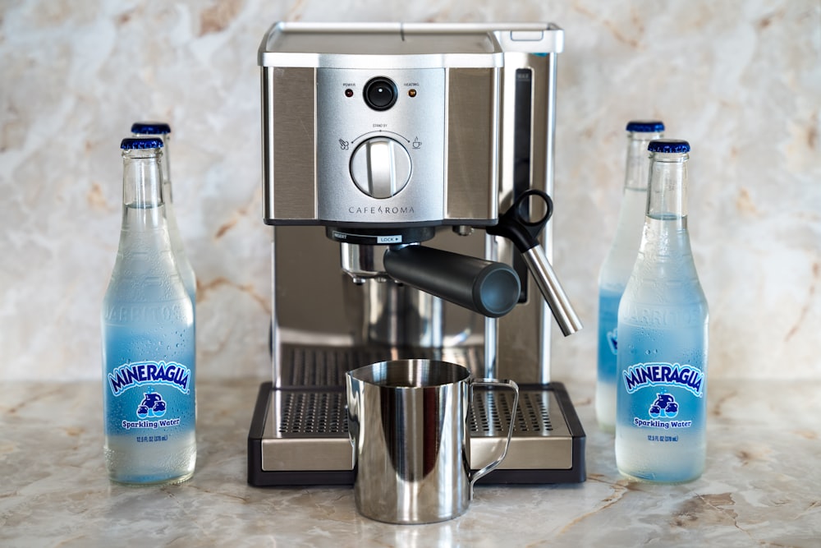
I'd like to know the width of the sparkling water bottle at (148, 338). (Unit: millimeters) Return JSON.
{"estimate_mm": 61}
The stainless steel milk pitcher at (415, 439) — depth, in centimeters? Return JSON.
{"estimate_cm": 98.2}
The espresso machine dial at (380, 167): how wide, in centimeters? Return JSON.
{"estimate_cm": 4.0}
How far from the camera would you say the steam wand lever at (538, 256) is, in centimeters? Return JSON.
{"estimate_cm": 103.5}
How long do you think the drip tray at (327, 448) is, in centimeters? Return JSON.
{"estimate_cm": 23.2}
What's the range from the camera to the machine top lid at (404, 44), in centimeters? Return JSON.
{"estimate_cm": 102.8}
